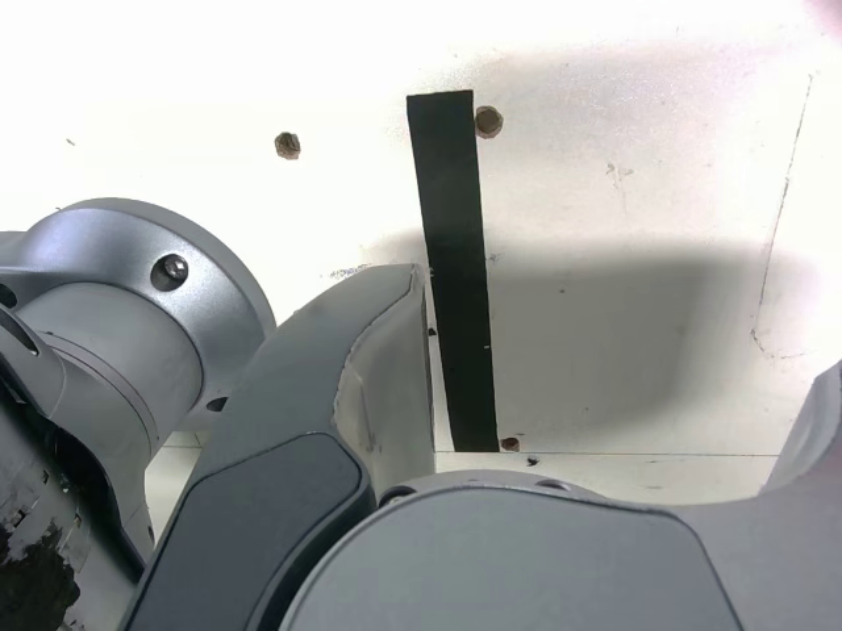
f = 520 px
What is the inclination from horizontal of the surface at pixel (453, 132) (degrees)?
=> 1 deg.
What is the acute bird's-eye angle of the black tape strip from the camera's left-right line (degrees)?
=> 82 deg.
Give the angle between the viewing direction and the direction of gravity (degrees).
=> 33 deg.
